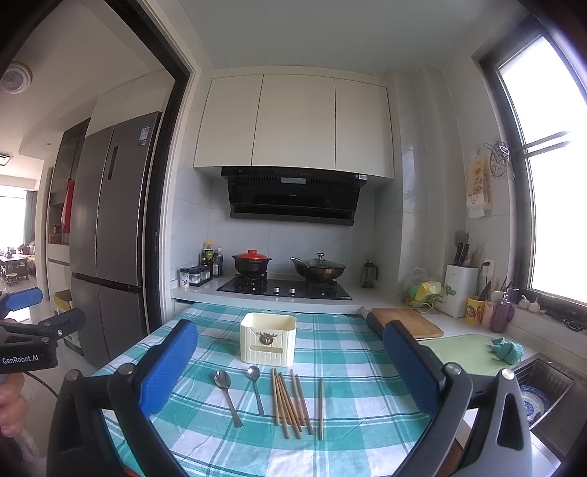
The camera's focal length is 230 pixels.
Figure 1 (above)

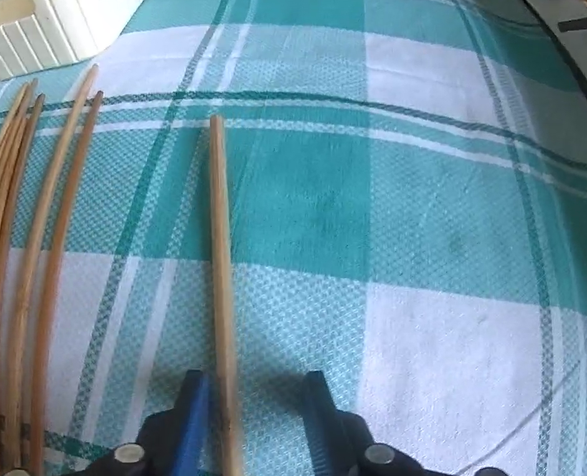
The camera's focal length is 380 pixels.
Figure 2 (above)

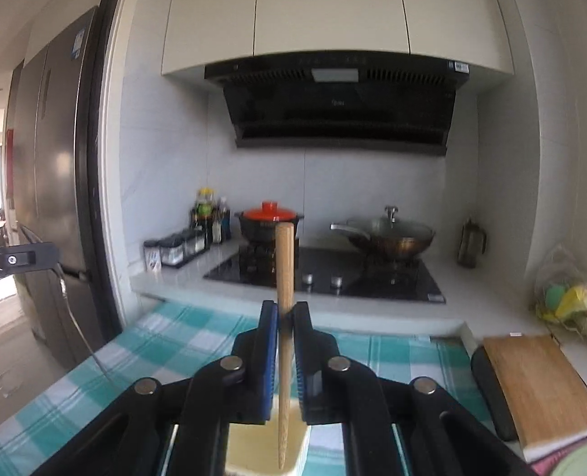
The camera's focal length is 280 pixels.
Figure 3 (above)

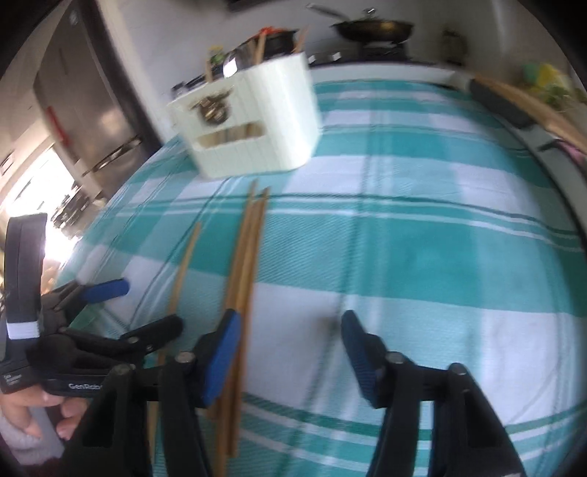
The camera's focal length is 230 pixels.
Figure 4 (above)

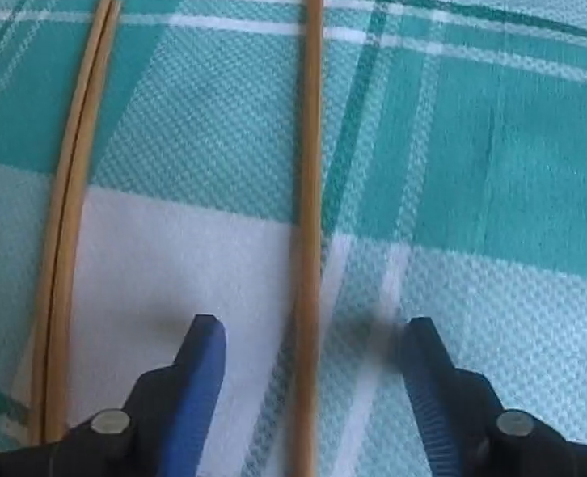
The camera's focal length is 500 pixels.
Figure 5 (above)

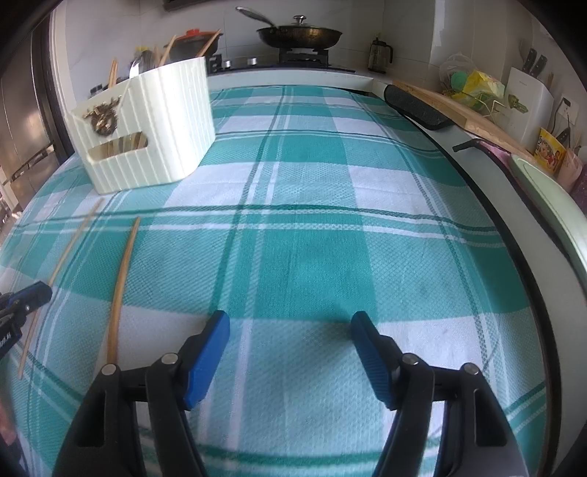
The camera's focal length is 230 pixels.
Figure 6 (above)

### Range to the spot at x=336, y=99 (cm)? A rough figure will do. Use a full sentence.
Judging by eye, the spot at x=336, y=99 is 42 cm from the camera.

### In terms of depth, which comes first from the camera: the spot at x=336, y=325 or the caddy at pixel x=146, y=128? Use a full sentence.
Of the spot at x=336, y=325 and the caddy at pixel x=146, y=128, the one in front from the camera's view is the spot at x=336, y=325.

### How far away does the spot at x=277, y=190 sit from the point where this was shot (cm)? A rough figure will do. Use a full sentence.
In this image, the depth of the spot at x=277, y=190 is roughly 19 cm.

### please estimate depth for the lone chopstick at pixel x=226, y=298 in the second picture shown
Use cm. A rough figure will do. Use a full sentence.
Along the camera's viewing axis, the lone chopstick at pixel x=226, y=298 in the second picture shown is 13 cm out.

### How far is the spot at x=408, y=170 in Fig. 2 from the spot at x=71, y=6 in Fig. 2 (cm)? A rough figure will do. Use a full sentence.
Going straight from the spot at x=408, y=170 in Fig. 2 to the spot at x=71, y=6 in Fig. 2 covers 21 cm.

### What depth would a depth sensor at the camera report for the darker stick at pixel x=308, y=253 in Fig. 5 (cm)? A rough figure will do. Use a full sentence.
The camera sees the darker stick at pixel x=308, y=253 in Fig. 5 at a depth of 14 cm.

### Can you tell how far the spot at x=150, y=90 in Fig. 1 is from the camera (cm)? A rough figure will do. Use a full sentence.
The spot at x=150, y=90 in Fig. 1 appears at a camera distance of 99 cm.

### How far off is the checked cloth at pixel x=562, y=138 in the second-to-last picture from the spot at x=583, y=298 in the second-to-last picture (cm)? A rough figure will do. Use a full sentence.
As the crow flies, the spot at x=583, y=298 in the second-to-last picture to the checked cloth at pixel x=562, y=138 in the second-to-last picture is 5 cm.

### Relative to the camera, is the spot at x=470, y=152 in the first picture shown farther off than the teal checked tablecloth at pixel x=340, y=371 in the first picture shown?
Yes

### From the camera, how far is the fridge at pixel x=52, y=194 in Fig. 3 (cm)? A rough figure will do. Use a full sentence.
The fridge at pixel x=52, y=194 in Fig. 3 has a depth from the camera of 78 cm.

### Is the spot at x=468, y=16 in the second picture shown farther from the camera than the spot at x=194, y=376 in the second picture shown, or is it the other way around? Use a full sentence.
Measured from the camera, the farther of the spot at x=468, y=16 in the second picture shown and the spot at x=194, y=376 in the second picture shown is the spot at x=468, y=16 in the second picture shown.

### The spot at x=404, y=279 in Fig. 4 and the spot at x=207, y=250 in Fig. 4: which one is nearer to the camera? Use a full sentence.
For the spot at x=404, y=279 in Fig. 4 versus the spot at x=207, y=250 in Fig. 4, closer to the camera is the spot at x=404, y=279 in Fig. 4.

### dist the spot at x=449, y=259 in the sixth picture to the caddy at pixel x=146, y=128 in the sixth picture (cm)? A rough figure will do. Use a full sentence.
The spot at x=449, y=259 in the sixth picture and the caddy at pixel x=146, y=128 in the sixth picture are 28 cm apart.

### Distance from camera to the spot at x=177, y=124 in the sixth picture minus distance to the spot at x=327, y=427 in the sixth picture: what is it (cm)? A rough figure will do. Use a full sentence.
The spot at x=177, y=124 in the sixth picture is more remote from the camera than the spot at x=327, y=427 in the sixth picture by 8 cm.

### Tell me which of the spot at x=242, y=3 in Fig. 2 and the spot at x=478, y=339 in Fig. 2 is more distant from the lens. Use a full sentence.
Depth comparison of the spot at x=242, y=3 in Fig. 2 and the spot at x=478, y=339 in Fig. 2: the farther is the spot at x=242, y=3 in Fig. 2.

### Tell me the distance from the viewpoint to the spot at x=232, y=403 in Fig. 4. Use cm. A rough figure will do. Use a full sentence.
The range from the camera to the spot at x=232, y=403 in Fig. 4 is 11 cm.

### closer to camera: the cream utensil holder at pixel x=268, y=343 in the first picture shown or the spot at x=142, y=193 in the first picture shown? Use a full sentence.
Between the cream utensil holder at pixel x=268, y=343 in the first picture shown and the spot at x=142, y=193 in the first picture shown, the lens is nearest to the cream utensil holder at pixel x=268, y=343 in the first picture shown.

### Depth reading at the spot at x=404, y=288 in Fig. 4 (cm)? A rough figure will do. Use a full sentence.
The depth of the spot at x=404, y=288 in Fig. 4 is 13 cm.

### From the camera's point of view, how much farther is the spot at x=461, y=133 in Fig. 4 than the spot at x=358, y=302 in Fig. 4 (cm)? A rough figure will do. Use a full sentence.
With the spot at x=358, y=302 in Fig. 4 set to zero depth, the spot at x=461, y=133 in Fig. 4 sits at 9 cm.

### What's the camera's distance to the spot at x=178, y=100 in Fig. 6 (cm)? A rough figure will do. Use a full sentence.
From the lens, the spot at x=178, y=100 in Fig. 6 is about 15 cm away.

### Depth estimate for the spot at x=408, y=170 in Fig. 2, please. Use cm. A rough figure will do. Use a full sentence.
The spot at x=408, y=170 in Fig. 2 sits 16 cm from the camera.

